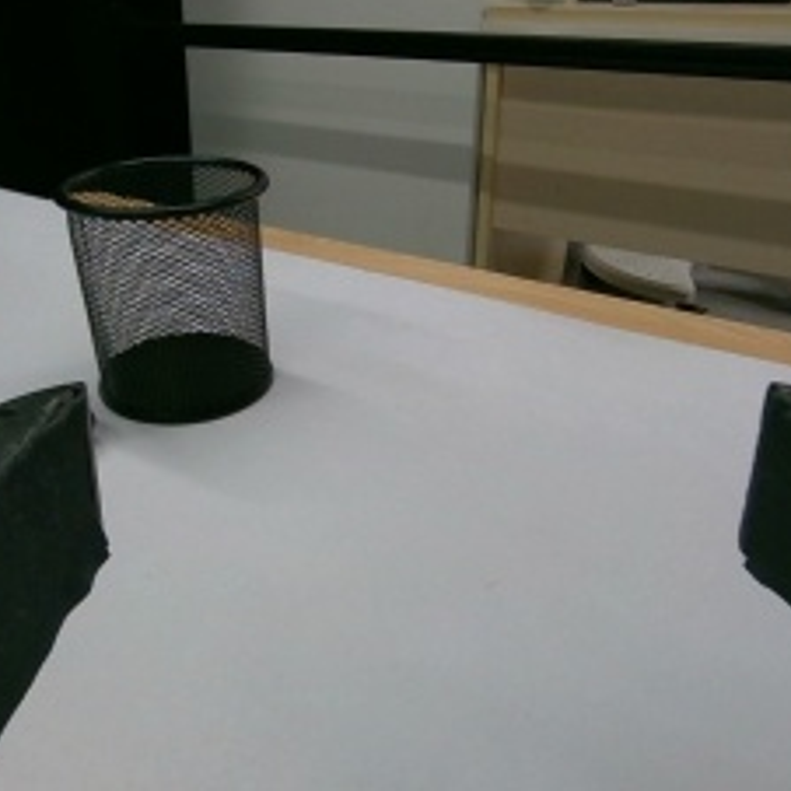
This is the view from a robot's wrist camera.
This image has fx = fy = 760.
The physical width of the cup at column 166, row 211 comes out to 79 millimetres.
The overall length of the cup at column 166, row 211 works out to 125 millimetres.
